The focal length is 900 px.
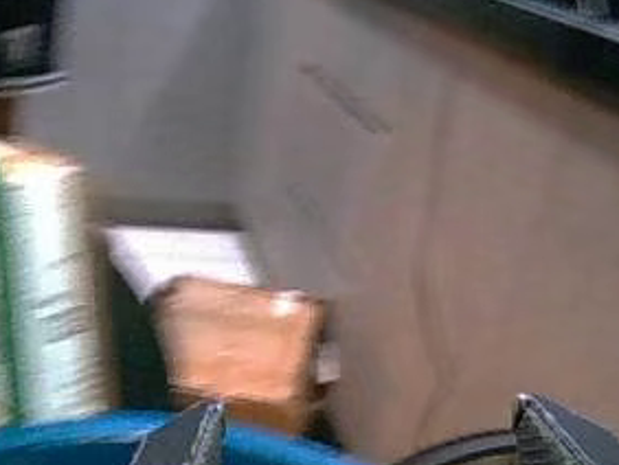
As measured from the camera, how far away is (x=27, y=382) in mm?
403

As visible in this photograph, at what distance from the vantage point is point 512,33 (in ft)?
3.17

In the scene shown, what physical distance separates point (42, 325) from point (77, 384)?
0.03 m

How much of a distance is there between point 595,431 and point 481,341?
0.91 meters

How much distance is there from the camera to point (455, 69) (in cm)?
108.4

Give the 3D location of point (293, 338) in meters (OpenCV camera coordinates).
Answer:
(-0.024, 0.162, 1.348)

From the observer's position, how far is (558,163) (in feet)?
2.91

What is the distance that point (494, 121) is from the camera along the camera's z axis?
995mm

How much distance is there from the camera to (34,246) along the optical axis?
41.0 centimetres

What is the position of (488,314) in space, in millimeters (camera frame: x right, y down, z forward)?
(195, 91, 980)

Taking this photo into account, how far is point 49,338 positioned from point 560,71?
0.64 meters

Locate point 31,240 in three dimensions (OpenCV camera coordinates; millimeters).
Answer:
(-128, 4, 409)

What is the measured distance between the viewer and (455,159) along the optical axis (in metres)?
1.07

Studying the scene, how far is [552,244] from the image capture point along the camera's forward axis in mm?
886

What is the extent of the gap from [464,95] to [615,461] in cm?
100.1

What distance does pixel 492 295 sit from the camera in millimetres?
974
